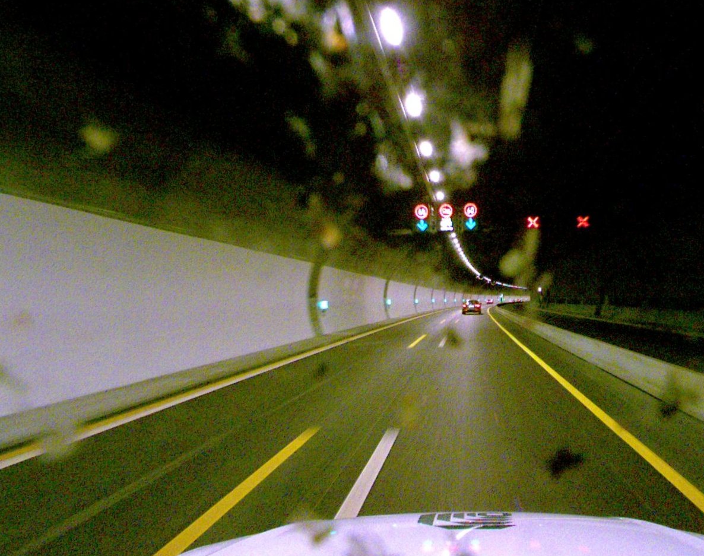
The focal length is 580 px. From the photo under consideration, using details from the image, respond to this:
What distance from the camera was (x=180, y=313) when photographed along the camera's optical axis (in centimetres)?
1400

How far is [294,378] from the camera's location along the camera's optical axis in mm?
11675

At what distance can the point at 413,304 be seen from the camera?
62.0 meters

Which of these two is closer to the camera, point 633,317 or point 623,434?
point 623,434

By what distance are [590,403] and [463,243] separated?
2255 inches

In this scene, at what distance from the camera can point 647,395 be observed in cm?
795

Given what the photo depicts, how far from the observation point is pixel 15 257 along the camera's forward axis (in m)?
9.35

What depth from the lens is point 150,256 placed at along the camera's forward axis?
12.7 meters

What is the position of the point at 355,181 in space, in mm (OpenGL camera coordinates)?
(291, 3530, -21793)

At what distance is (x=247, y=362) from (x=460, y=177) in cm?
1886

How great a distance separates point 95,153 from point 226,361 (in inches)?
259

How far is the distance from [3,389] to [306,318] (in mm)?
15088

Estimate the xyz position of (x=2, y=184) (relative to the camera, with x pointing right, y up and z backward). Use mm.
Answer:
(-4592, 1230, -8844)

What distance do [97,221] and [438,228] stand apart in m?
22.4

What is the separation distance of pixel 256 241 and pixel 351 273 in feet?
46.0

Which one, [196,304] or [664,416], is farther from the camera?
[196,304]

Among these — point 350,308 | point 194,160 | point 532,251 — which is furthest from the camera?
point 532,251

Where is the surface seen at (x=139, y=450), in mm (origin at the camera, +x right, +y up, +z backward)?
(-2162, -1796, -6539)

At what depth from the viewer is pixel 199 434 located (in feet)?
23.3

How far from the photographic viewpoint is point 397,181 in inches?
1006

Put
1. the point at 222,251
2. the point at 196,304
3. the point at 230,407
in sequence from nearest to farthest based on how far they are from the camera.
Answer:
the point at 230,407
the point at 196,304
the point at 222,251

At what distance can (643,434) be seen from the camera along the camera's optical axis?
578 centimetres

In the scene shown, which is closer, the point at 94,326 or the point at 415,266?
the point at 94,326
